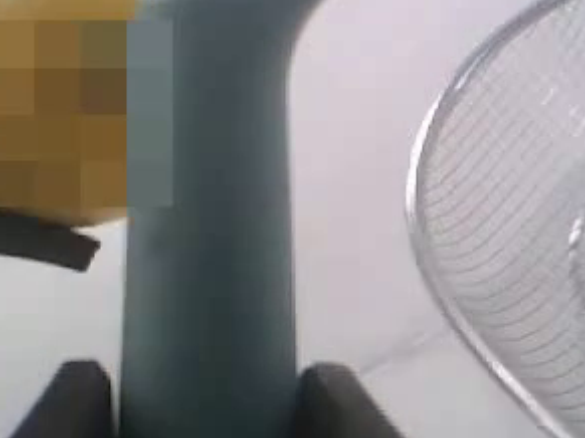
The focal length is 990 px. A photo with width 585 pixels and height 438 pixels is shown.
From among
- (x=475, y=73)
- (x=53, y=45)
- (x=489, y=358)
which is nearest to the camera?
(x=53, y=45)

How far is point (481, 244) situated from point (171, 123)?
30.7 cm

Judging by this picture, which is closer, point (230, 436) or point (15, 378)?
point (230, 436)

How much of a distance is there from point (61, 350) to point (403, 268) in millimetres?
173

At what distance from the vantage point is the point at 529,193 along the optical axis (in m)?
0.415

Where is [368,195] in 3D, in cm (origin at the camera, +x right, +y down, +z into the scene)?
(3.5, -1.1, 46.2)

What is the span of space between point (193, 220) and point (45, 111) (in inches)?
2.21

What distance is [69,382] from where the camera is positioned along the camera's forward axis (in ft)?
0.356

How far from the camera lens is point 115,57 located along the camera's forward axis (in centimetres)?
15.1

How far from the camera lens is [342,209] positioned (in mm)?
463

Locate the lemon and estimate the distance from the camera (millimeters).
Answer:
(21, 67), 149 millimeters

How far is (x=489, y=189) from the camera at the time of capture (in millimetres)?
407

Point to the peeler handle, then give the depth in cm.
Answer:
(204,338), 10.4 cm

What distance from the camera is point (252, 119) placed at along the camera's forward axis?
0.360 feet

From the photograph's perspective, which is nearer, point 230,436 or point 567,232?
point 230,436

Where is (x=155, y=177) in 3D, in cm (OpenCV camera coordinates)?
(-1.5, -0.4, 10.7)

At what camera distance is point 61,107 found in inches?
5.98

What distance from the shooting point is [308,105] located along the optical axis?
50.7 centimetres
